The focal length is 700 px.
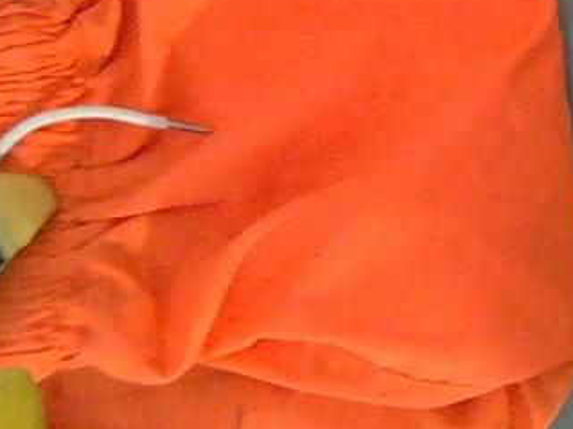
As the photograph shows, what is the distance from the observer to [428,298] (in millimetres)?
232

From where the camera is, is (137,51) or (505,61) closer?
(505,61)

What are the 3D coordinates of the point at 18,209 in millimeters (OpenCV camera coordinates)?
(-100, -3, 284)

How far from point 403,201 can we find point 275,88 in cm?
7.0

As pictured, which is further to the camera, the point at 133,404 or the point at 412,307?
the point at 133,404

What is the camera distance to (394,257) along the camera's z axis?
0.771ft

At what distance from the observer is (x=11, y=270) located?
0.962 ft

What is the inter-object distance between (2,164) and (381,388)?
17.3 centimetres

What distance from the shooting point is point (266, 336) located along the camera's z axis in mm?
259

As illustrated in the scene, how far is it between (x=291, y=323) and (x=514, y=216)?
85 millimetres

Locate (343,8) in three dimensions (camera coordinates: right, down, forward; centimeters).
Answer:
(2.1, -7.7, 25.7)

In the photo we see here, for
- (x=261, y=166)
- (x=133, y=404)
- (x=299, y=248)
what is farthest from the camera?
(x=133, y=404)

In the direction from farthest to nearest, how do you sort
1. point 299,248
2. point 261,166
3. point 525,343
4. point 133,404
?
point 133,404
point 261,166
point 299,248
point 525,343

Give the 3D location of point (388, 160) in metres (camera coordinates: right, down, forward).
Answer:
(0.036, -0.019, 0.245)

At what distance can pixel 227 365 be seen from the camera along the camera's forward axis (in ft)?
0.913

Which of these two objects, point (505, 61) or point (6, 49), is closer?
point (505, 61)

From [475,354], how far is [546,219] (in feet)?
0.172

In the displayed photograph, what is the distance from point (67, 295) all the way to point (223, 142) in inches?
3.25

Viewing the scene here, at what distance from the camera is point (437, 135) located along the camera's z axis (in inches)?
9.42

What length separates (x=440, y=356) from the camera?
23.0cm

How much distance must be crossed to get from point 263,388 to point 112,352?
0.192ft

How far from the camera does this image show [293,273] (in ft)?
0.821

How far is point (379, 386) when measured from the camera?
249 millimetres
